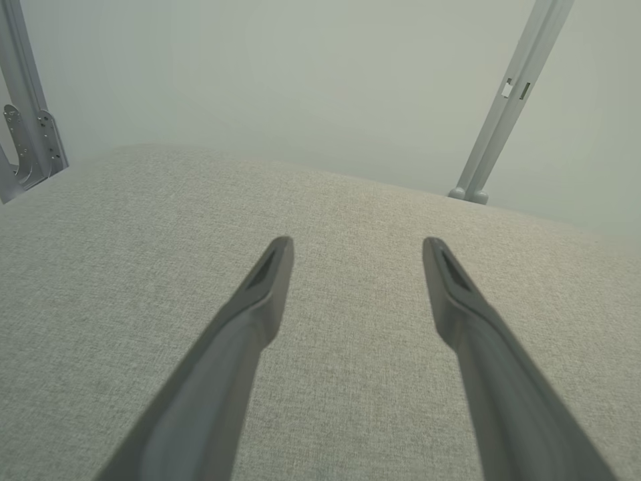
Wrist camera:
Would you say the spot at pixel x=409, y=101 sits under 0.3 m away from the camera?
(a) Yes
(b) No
(b)

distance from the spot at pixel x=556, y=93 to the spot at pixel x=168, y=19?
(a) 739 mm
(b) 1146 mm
(a)

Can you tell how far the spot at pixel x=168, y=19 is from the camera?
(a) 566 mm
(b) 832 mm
(a)

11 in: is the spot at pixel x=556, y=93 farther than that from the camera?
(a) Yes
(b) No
(a)

